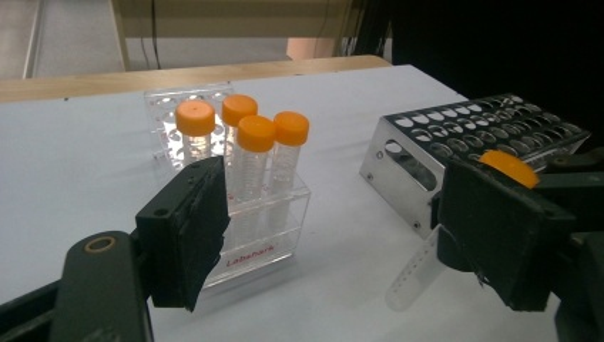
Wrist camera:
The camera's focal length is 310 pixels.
If one sentence says the perforated metal rack at pixel x=429, y=136 is not left of centre and another says the perforated metal rack at pixel x=429, y=136 is not right of centre, which sentence is wrong, the second or the first?
Answer:
the second
One statement says the orange cap at pixel x=195, y=123 is right of the image centre; another says it is left. Which should be rejected, the first or the second?
Answer:
the first
After a vertical flip (top swapped with bottom), which half of the image would the orange cap at pixel x=195, y=123 be in, right or left?
Answer:
left
